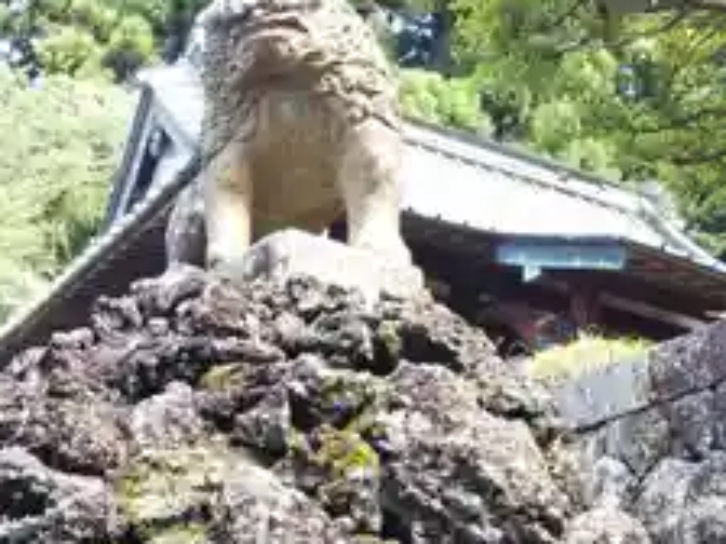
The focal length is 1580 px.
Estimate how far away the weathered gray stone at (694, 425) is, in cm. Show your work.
Edge pixels: (696, 391), (696, 459)
Real size ≈ 29.1 cm
Apparent size = 459 - 391 = 68 px
Distance from the camera = focal length · real size / apparent size = 1580 · 29.1 / 68 = 676.1 cm
